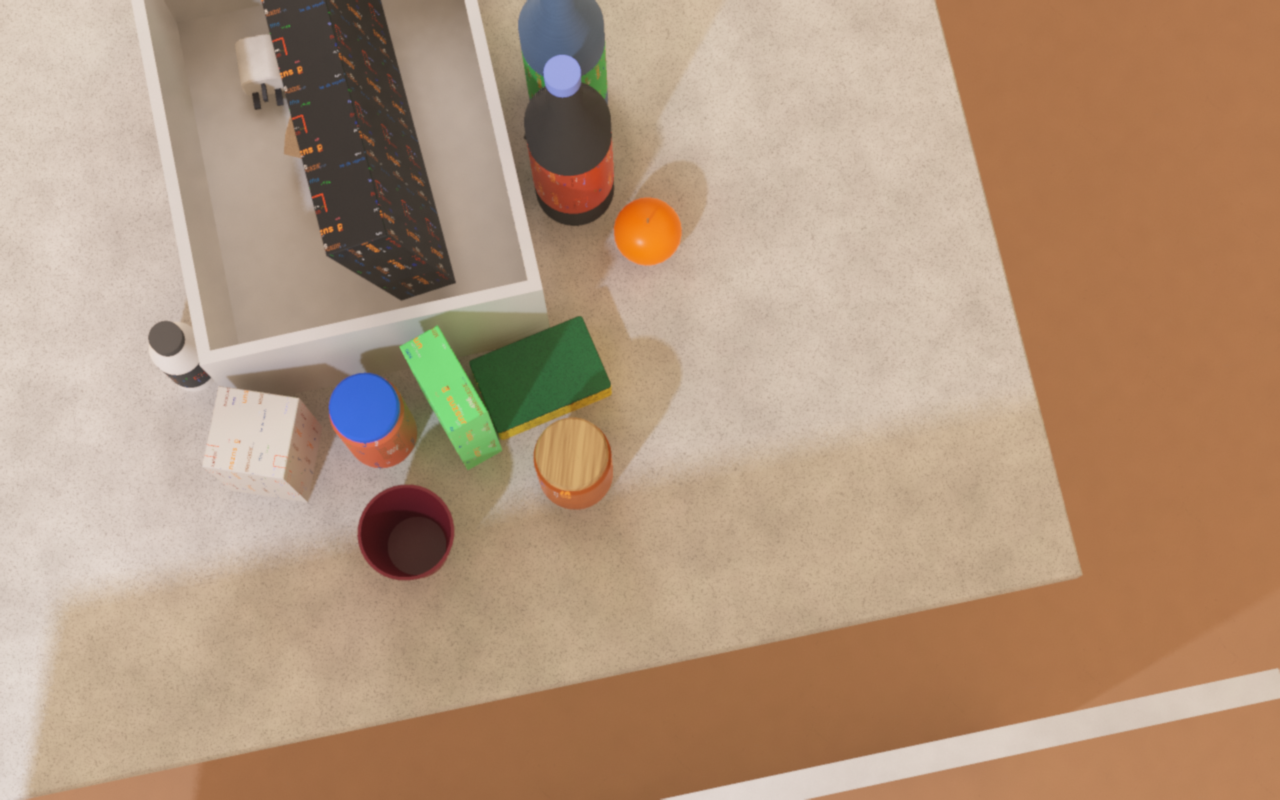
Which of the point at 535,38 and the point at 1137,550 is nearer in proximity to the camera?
the point at 535,38

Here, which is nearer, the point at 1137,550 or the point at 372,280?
the point at 372,280

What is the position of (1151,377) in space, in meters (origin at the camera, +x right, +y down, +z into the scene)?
(0.662, -0.029, 2.576)

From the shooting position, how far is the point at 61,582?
183.4 centimetres

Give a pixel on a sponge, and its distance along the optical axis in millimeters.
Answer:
[541,377], 1831 millimeters

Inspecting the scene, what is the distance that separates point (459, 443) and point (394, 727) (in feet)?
2.793

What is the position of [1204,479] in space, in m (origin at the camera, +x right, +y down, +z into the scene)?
(0.723, 0.102, 2.548)

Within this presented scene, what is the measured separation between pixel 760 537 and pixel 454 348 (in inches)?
13.10

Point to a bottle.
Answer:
[570, 145]

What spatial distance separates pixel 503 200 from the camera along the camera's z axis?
1906 millimetres

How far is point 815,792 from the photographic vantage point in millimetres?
1362

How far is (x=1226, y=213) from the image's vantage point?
8.601 ft

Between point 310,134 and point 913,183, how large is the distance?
0.598 meters

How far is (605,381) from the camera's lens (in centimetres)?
183.0

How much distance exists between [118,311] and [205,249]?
5.52 inches

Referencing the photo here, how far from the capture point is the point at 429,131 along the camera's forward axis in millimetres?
1921

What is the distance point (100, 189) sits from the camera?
75.29 inches

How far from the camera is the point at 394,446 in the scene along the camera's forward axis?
1782 millimetres

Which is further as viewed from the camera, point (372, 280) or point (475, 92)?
point (475, 92)
